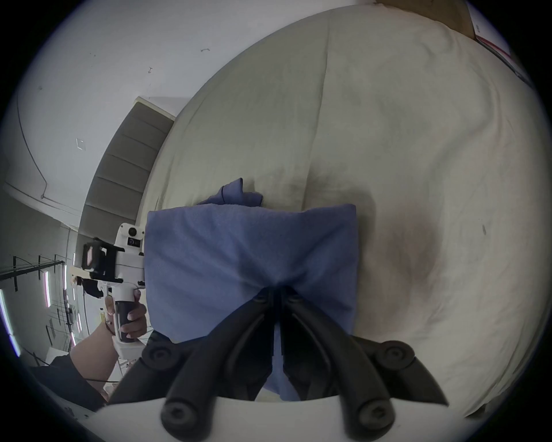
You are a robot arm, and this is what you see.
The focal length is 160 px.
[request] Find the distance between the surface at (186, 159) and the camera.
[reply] That's 314 millimeters.
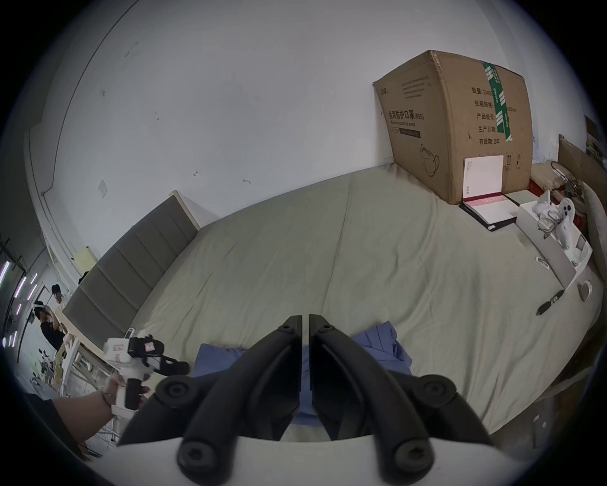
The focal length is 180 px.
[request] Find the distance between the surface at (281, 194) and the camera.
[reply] That's 1146 millimeters.
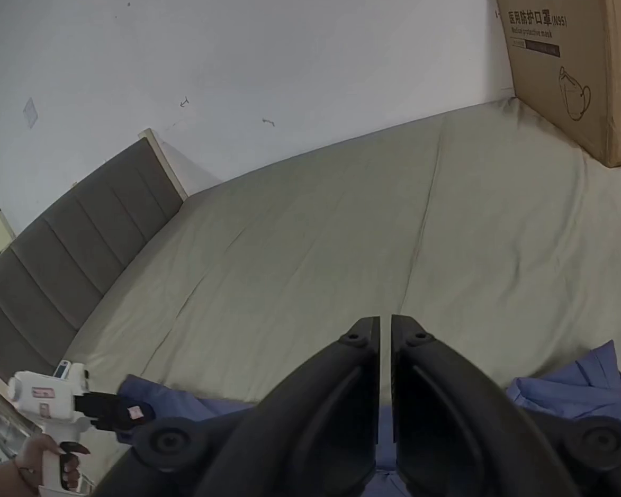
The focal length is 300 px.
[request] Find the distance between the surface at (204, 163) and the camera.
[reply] That's 1299 millimeters.
